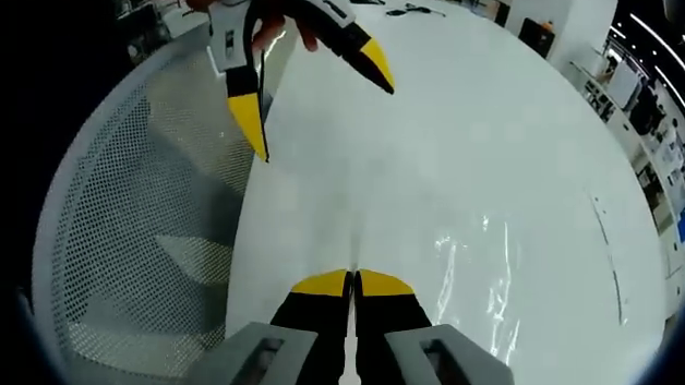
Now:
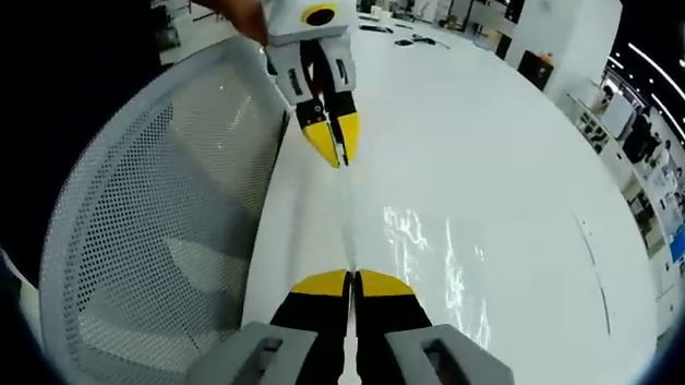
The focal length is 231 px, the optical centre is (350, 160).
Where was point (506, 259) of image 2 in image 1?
[518, 243]
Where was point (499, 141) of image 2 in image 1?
[505, 112]
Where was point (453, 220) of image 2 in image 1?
[460, 204]
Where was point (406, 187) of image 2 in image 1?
[407, 169]
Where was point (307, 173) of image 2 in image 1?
[297, 163]
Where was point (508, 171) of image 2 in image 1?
[517, 145]
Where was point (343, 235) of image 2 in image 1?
[338, 228]
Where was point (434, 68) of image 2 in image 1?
[432, 38]
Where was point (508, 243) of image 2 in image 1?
[520, 226]
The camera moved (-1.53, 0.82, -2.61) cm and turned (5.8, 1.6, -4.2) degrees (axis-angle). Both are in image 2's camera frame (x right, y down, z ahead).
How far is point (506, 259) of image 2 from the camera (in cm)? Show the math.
Same point in image 1: (518, 243)
Lens distortion: too large to triangulate
Depth by eye: about 23.5 cm
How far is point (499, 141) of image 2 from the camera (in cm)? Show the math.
Same point in image 1: (505, 112)
Lens distortion: too large to triangulate
Depth by eye: about 43.6 cm
